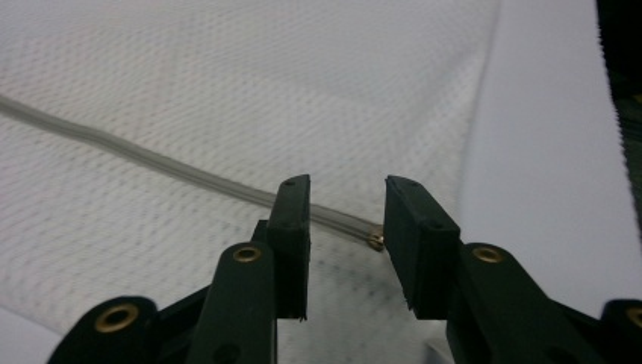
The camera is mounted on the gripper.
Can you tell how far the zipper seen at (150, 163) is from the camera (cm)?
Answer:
17.6
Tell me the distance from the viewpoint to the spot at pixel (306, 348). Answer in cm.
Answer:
12.9
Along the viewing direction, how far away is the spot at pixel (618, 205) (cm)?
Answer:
16.9
